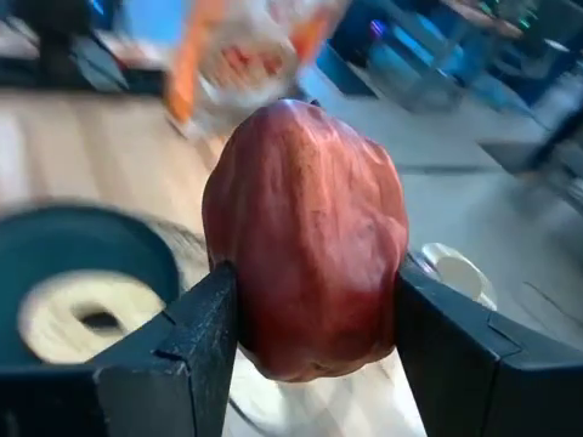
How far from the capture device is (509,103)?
4356 mm

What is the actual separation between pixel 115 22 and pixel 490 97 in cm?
444.4

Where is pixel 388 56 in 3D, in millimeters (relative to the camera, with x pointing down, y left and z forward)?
(-1511, -898, 3685)

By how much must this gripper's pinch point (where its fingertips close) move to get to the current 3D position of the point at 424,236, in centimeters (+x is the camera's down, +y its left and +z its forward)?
(7.7, -70.7, 203.9)

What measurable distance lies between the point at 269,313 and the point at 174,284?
0.301 metres

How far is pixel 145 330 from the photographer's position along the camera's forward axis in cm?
6.7

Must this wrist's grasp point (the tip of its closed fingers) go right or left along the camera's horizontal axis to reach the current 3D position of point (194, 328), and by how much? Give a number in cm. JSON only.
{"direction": "left", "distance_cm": 2.6}

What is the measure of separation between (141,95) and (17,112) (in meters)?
0.175

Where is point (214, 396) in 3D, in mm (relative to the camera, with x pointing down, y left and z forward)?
(33, 14, 72)

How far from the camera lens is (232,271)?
0.098 metres

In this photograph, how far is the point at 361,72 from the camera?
3552 millimetres

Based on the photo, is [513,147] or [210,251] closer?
[210,251]

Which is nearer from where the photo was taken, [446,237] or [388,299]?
[388,299]

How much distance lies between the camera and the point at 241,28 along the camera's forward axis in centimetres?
52.1

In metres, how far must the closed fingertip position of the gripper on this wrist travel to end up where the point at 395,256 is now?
0.022

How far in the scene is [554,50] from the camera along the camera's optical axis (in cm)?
390.0

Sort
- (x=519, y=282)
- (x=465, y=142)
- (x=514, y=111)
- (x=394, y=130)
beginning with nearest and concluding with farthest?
(x=519, y=282)
(x=394, y=130)
(x=465, y=142)
(x=514, y=111)

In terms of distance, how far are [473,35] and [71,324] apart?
3817 mm

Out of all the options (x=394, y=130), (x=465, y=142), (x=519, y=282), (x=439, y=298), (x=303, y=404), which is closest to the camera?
(x=439, y=298)

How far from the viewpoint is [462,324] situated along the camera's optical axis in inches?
2.85

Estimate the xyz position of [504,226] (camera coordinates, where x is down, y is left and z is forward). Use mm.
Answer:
(51, -1383, 2578)

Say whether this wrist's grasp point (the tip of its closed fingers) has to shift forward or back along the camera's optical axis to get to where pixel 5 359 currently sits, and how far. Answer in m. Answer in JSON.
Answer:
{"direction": "forward", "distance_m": 0.185}

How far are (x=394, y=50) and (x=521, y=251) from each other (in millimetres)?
2178

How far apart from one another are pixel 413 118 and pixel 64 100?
10.115 feet

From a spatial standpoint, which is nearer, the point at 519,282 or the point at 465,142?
the point at 519,282

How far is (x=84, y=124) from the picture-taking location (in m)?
0.519

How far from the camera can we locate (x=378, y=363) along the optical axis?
1.451 ft
